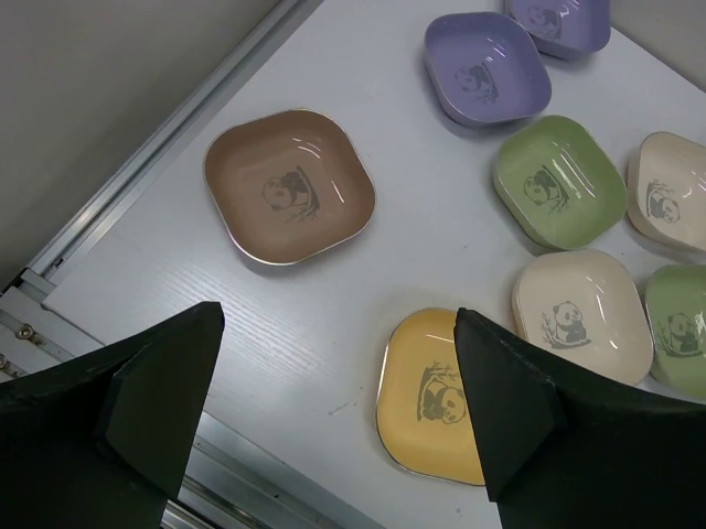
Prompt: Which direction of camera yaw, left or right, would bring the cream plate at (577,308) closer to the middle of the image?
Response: right

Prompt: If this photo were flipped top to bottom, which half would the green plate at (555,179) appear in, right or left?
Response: right

